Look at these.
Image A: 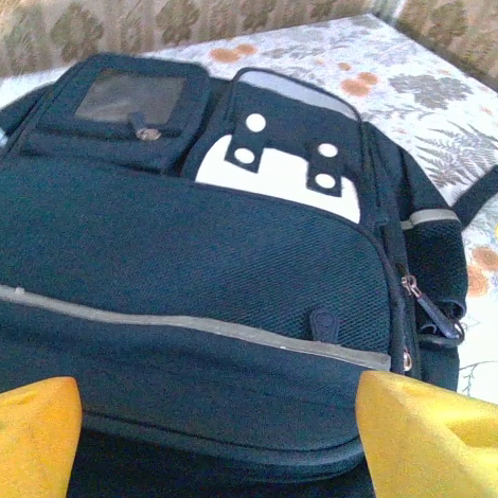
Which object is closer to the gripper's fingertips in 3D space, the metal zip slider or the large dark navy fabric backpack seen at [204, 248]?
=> large dark navy fabric backpack
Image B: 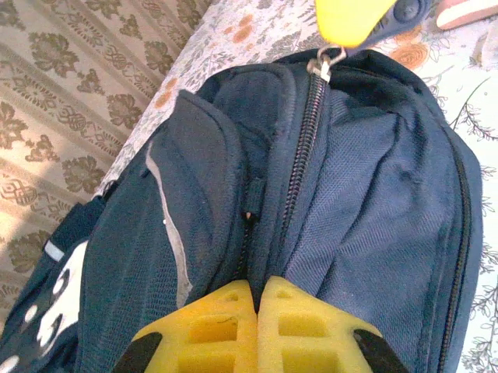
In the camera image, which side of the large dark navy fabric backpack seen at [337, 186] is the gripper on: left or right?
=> left
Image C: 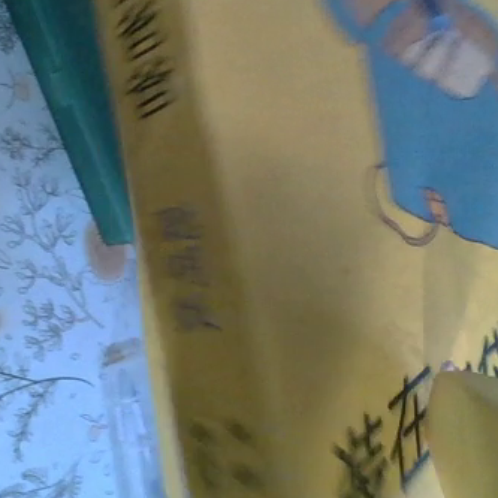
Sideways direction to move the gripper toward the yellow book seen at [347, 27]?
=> right
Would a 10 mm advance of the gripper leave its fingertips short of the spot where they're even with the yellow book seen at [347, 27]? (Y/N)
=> Y
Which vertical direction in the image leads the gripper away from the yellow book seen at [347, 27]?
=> down
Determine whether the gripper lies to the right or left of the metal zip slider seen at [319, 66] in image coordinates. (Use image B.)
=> left
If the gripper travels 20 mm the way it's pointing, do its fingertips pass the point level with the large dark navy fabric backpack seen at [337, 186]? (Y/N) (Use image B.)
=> N
